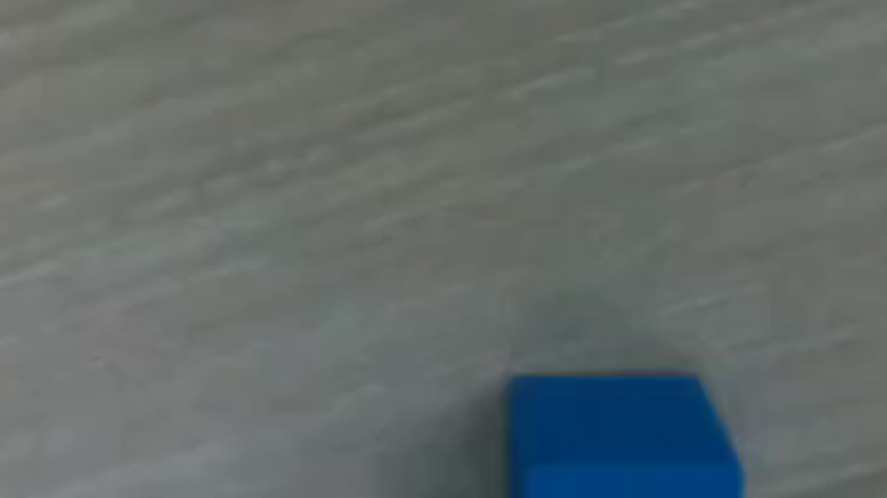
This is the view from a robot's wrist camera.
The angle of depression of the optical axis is 73°.
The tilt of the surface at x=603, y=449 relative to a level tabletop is 87°.
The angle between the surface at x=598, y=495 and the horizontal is 5°.
